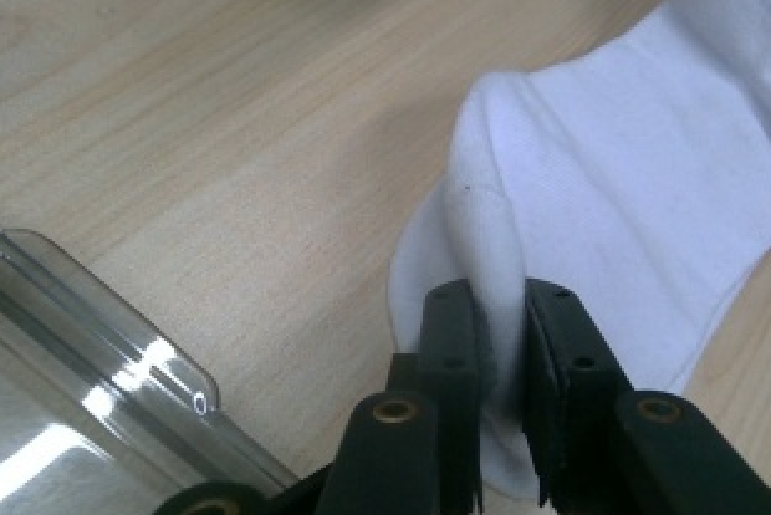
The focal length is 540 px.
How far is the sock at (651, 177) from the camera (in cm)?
16.1
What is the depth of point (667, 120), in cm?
16.5
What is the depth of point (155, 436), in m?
0.09
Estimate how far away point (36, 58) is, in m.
0.10
